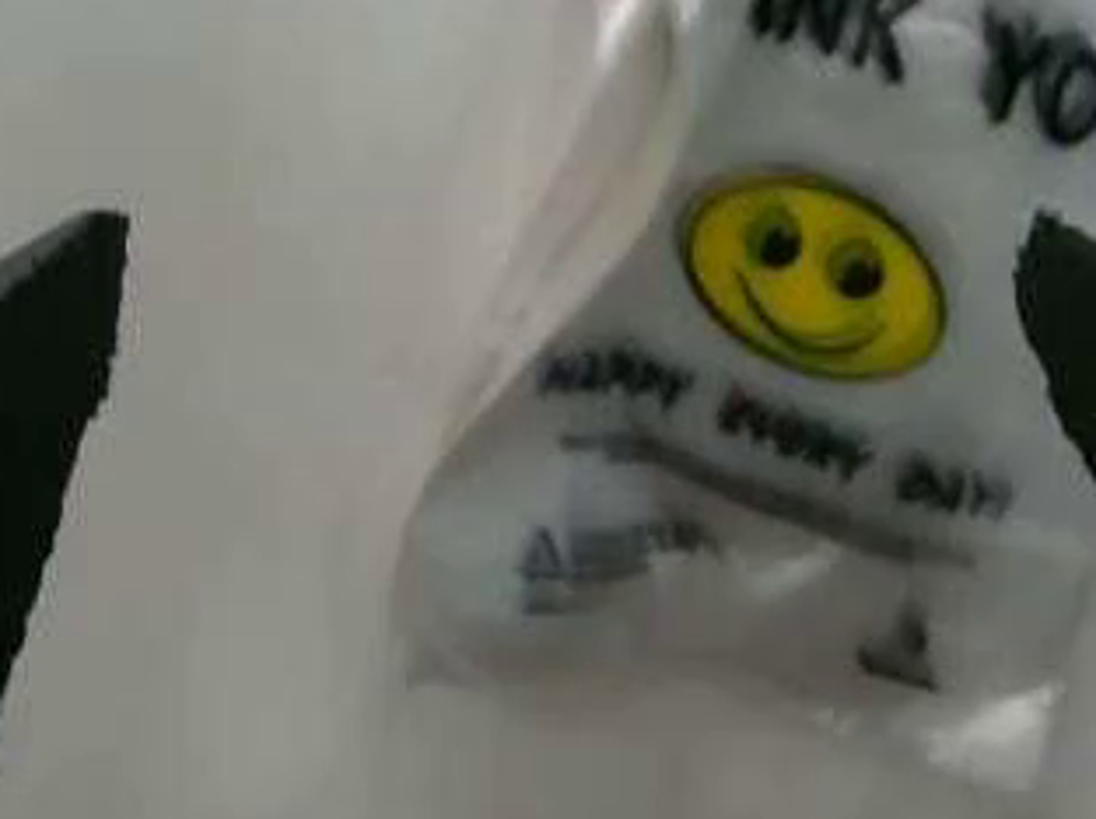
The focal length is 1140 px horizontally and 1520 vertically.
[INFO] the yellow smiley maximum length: 4.5 inches
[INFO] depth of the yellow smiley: 19.1 inches
